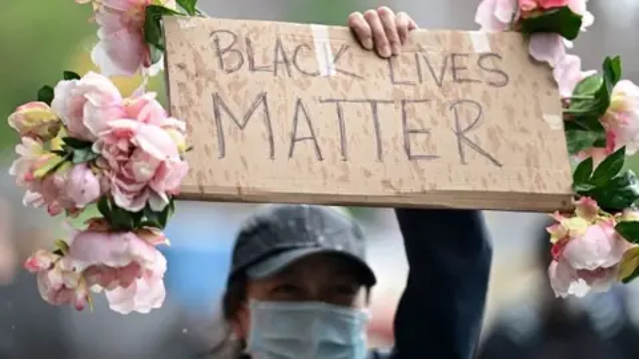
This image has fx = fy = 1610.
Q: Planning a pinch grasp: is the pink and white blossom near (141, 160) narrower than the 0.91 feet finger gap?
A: yep
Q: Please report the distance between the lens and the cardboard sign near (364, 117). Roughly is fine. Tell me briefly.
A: I'd estimate 6 feet.
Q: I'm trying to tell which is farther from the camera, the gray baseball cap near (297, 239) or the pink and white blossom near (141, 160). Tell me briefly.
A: Farther: the gray baseball cap
